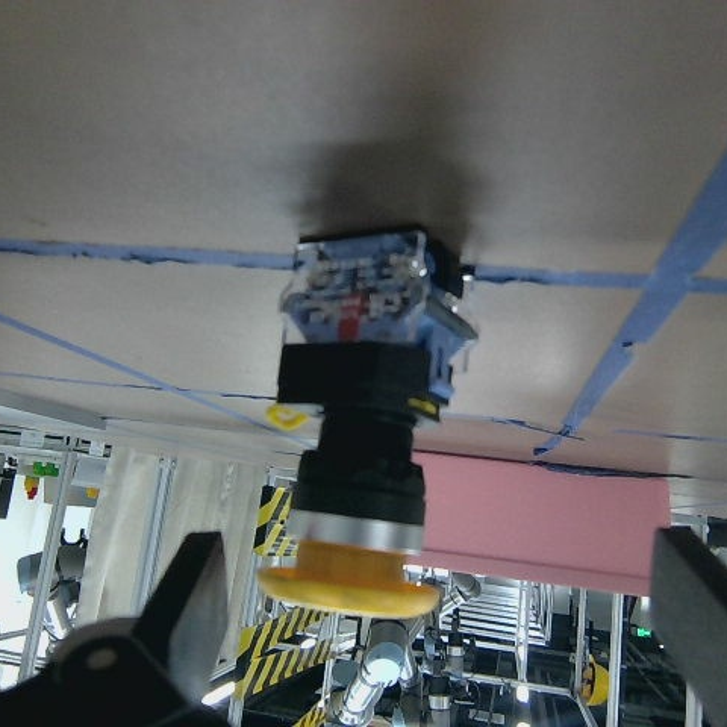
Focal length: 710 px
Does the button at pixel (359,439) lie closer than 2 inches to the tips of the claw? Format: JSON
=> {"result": true}
